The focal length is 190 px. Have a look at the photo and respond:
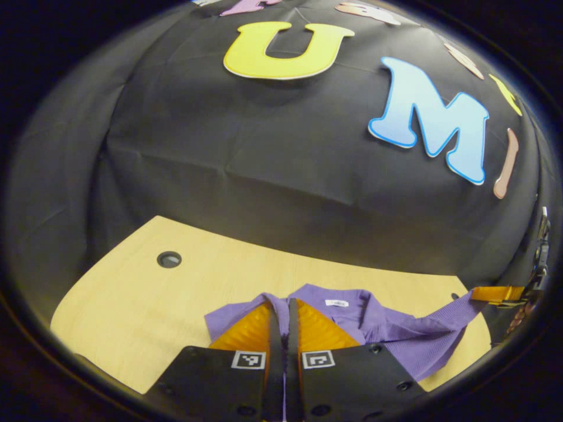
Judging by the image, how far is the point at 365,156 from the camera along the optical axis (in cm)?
37.2

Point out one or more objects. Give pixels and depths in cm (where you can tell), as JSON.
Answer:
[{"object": "garment", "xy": [377, 328]}, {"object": "table", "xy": [142, 316], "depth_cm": 20.0}]

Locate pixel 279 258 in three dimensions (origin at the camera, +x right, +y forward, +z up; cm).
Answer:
(-0.5, 45.5, -13.5)

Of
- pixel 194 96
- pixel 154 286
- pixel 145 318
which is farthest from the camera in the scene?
pixel 194 96

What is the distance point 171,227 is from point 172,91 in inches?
17.13

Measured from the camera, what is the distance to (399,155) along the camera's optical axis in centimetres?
35.2

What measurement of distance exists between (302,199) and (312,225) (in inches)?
3.22

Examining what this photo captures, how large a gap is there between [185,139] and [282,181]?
0.29 meters

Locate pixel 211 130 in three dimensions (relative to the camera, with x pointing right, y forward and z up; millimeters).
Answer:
(-172, 401, 226)

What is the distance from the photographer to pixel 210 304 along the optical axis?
0.28 metres

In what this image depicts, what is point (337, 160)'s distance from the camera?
388mm

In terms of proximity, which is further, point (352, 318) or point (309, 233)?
point (309, 233)

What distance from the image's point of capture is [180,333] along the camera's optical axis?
20.4 cm

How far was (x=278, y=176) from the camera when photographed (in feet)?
1.39

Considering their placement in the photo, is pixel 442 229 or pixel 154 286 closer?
pixel 154 286

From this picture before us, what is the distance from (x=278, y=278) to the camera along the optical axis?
0.39m

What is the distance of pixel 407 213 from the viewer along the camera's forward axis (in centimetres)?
40.6

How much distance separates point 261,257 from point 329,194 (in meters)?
0.24
